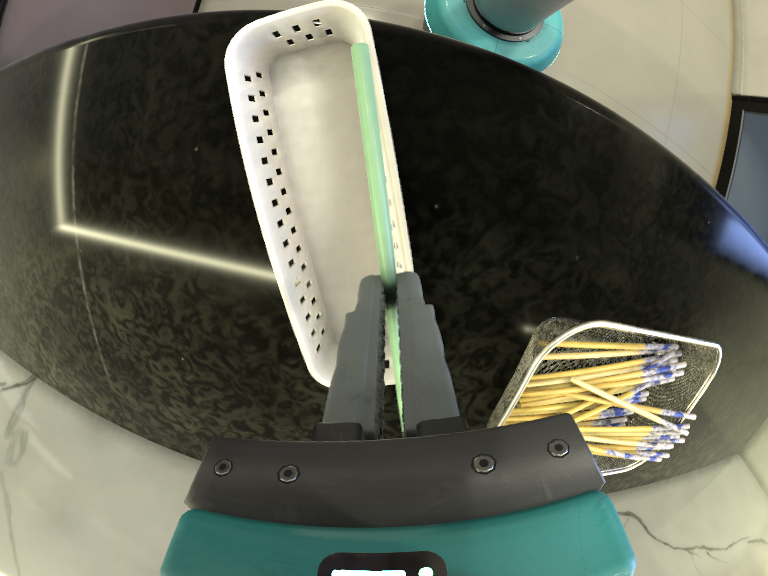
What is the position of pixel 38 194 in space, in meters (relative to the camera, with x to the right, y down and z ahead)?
(-0.473, -0.128, 0.243)

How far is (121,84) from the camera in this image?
204 millimetres

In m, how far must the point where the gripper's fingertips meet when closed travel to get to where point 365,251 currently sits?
0.12

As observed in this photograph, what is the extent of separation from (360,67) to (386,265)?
0.300ft

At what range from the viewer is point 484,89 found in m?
0.22

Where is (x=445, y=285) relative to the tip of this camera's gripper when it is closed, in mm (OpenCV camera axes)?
(54, -2, 130)

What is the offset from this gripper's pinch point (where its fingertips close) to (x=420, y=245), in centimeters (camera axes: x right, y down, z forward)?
(2.9, -3.8, 11.3)

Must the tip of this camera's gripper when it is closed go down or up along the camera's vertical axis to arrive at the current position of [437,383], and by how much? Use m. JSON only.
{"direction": "down", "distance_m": 0.027}

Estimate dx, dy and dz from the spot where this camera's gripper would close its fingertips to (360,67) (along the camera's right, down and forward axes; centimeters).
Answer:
(-1.3, -9.3, -5.5)

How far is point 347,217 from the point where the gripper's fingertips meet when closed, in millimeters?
123

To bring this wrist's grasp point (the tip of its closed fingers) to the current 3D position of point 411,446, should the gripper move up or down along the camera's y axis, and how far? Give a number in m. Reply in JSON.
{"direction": "down", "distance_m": 0.031}

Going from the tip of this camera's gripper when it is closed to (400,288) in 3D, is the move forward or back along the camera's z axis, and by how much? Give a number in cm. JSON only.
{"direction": "back", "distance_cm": 2.2}

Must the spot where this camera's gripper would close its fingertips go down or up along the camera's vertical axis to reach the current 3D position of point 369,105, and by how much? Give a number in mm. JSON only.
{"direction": "up", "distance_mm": 77}

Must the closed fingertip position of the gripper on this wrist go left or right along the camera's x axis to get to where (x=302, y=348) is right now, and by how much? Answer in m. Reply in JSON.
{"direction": "left", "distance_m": 0.072}

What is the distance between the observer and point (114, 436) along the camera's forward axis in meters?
0.41

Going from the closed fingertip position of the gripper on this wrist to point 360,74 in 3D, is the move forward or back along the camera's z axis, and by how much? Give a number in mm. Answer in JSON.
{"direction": "back", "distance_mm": 53}

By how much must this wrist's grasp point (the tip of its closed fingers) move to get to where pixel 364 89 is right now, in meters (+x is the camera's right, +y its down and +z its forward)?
(-0.012, -0.084, -0.050)

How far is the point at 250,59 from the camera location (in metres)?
0.18
